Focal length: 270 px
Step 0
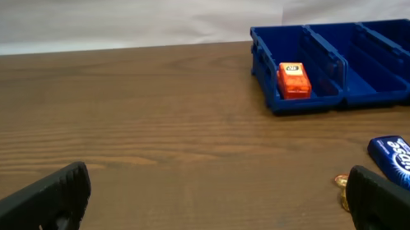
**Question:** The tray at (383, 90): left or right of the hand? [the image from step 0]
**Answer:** right

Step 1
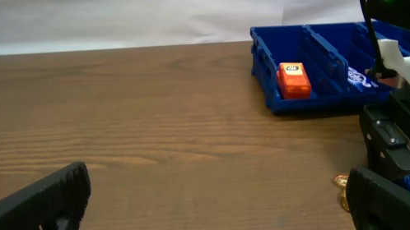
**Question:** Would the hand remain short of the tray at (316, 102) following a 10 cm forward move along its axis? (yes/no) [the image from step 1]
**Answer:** Yes

